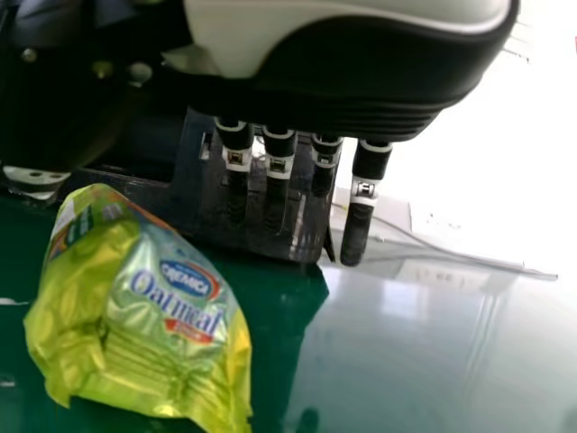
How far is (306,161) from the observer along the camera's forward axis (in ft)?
0.833

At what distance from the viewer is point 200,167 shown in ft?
0.920

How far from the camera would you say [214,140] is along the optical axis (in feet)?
0.858

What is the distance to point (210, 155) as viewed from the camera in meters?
0.261

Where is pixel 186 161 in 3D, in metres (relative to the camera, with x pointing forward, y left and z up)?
(0.283, 0.102, 0.031)

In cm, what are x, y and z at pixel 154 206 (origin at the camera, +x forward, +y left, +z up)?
(28.1, 13.2, -1.0)

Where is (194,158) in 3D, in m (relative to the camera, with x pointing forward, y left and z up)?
(0.282, 0.094, 0.033)

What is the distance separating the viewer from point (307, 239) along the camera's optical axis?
257 mm

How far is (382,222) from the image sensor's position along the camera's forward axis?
746 mm

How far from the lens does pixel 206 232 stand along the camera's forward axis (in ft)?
0.850

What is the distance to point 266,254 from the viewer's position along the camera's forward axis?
0.257m

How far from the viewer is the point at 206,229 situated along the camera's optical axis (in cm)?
25.9
